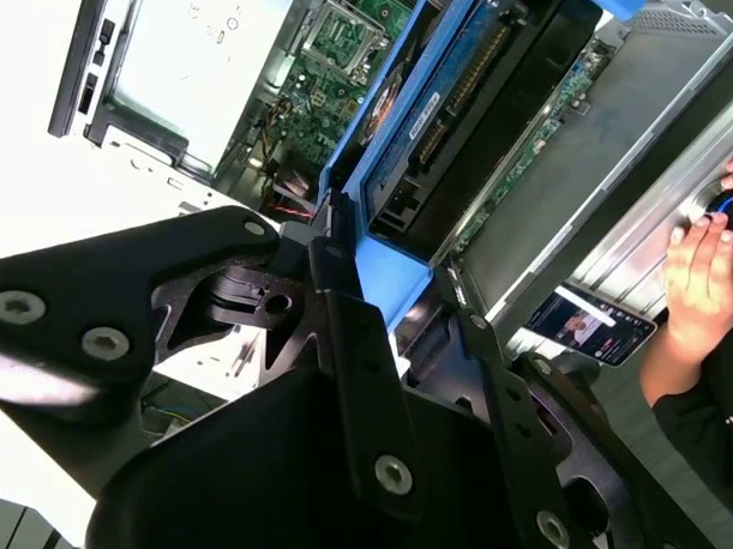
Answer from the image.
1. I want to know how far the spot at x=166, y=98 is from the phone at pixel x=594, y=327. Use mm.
530mm
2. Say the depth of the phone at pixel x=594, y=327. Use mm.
586mm
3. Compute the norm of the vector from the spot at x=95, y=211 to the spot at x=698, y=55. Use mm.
552mm
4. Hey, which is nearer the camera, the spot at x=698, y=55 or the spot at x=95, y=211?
The spot at x=698, y=55
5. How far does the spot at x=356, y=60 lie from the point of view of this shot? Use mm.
419mm
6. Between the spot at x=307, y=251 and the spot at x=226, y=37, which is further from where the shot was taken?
The spot at x=226, y=37
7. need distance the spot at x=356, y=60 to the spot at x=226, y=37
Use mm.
161mm
